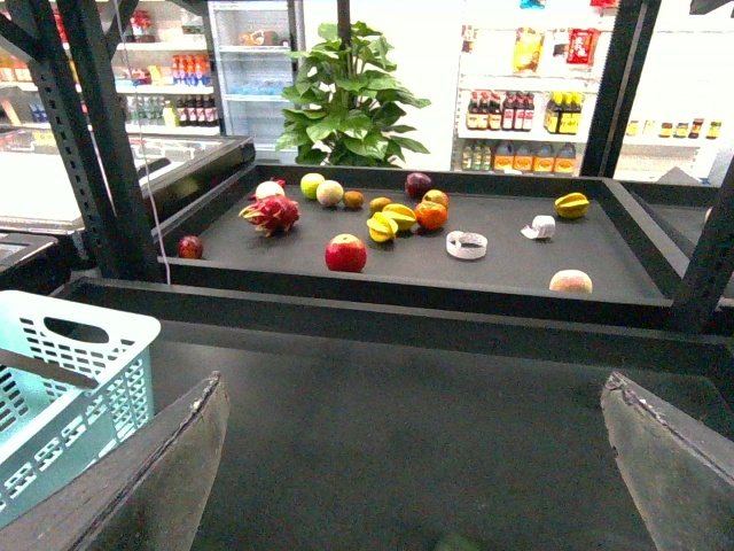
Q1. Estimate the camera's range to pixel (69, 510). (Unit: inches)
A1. 2.4 inches

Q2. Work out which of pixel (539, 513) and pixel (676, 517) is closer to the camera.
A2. Pixel (676, 517)

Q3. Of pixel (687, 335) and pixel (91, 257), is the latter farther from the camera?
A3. Yep

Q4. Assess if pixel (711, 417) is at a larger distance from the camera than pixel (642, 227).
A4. Nope

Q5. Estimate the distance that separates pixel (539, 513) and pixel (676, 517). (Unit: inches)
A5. 21.5 inches

